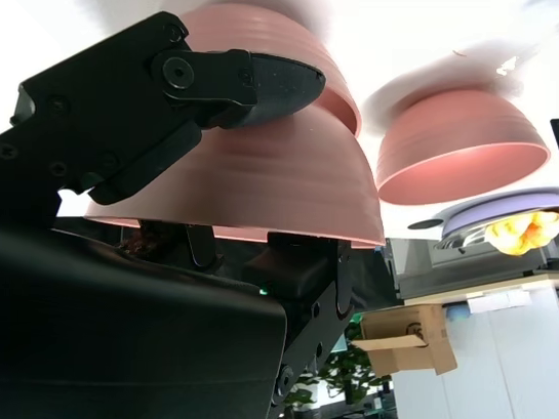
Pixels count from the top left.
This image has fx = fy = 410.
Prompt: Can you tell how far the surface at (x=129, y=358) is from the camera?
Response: ~2.4in

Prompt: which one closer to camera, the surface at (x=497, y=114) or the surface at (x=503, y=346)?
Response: the surface at (x=497, y=114)

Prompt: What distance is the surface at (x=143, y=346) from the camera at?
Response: ~2.5in

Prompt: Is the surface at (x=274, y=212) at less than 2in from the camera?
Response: no

